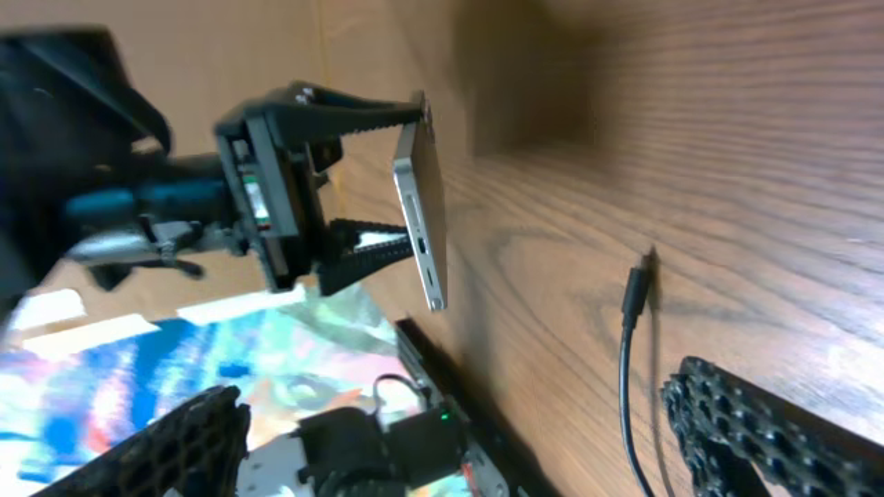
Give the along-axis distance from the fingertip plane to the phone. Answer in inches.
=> 4.6
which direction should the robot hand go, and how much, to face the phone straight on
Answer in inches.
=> left by 0.4; up by 0.9
